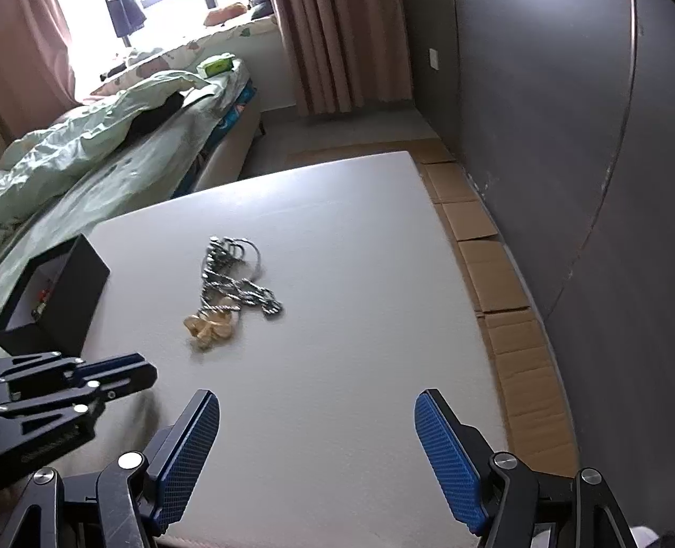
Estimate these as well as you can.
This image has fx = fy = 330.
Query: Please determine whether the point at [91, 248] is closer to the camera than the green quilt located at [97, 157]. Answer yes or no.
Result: Yes
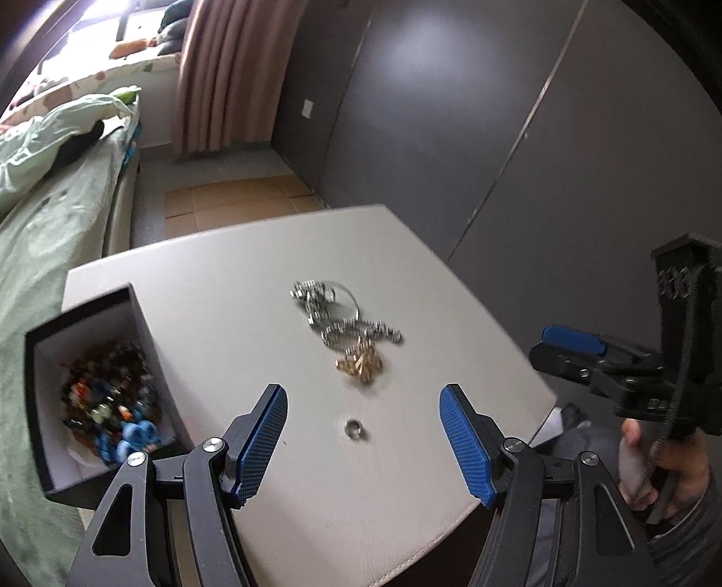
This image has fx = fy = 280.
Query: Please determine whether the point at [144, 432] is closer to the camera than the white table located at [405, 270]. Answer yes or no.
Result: Yes
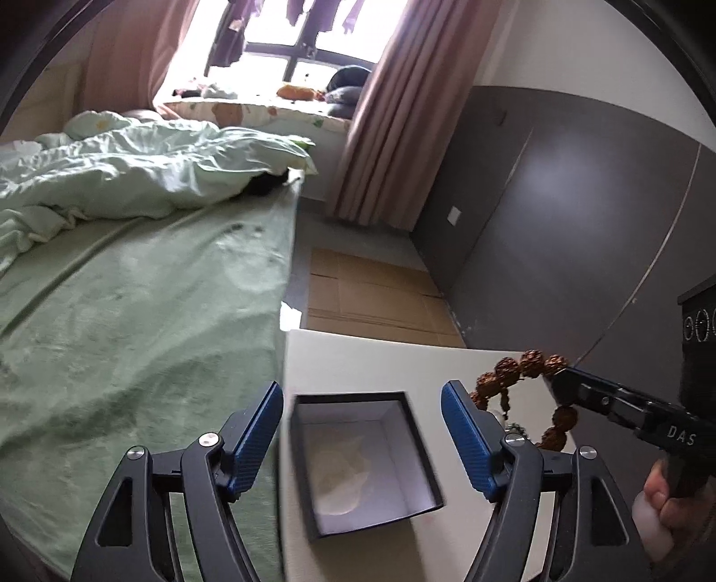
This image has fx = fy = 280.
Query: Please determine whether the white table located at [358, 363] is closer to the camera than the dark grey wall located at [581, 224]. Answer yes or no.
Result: Yes
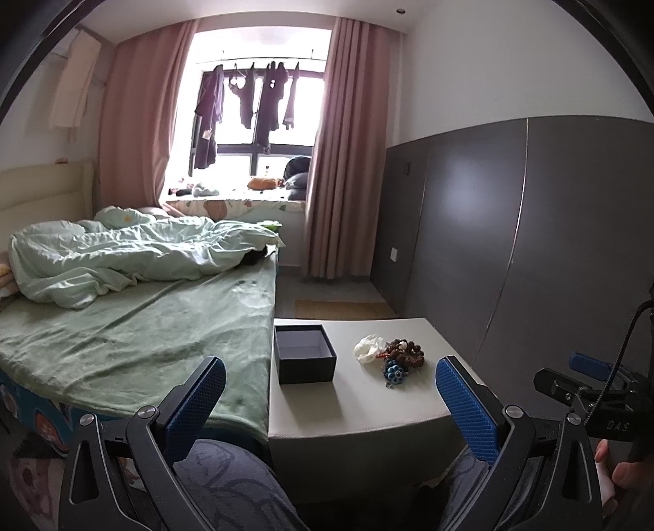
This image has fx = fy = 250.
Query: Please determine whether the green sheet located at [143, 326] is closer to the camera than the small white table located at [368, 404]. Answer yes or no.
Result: No
